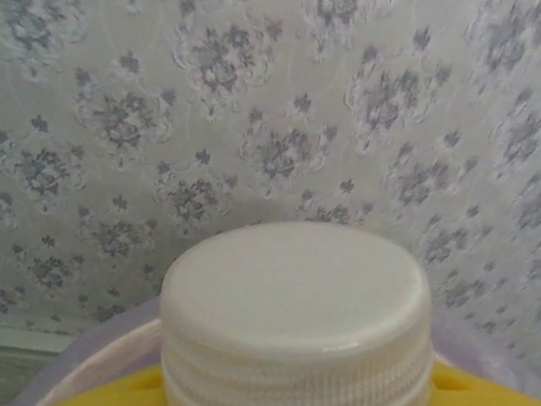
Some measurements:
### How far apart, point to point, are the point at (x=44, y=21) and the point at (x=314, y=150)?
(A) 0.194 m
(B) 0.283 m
(A)

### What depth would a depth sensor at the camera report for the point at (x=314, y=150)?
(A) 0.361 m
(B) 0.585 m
(A)

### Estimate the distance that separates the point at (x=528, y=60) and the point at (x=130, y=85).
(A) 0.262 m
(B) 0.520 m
(A)

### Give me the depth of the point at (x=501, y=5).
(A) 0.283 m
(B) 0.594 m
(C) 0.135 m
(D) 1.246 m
(A)

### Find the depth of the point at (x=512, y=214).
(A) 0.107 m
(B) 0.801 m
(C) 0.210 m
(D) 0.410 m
(D)

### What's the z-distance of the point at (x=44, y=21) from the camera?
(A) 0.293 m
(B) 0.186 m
(A)

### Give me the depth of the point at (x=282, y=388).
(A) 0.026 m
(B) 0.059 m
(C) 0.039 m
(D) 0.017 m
(B)

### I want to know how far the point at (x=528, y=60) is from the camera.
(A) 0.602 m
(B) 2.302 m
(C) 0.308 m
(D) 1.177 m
(C)

